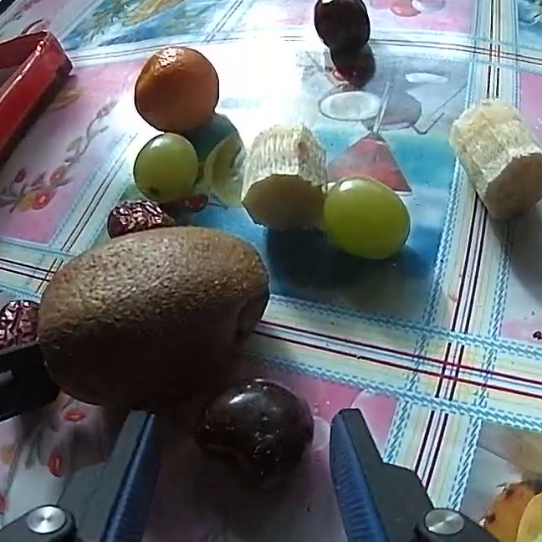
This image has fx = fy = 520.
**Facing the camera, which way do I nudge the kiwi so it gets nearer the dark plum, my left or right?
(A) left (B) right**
A

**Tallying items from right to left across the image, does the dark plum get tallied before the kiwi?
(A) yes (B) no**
A

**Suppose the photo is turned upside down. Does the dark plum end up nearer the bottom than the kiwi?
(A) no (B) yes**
A

